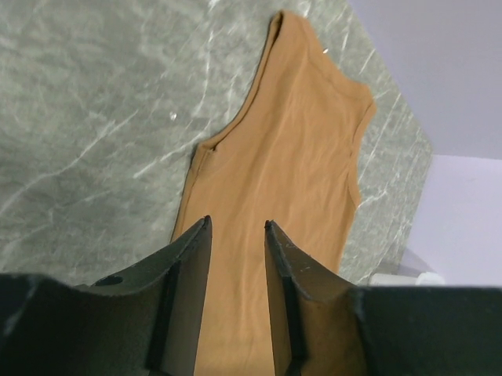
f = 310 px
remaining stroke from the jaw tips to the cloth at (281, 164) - 202 mm
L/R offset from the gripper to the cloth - Right by 44 mm
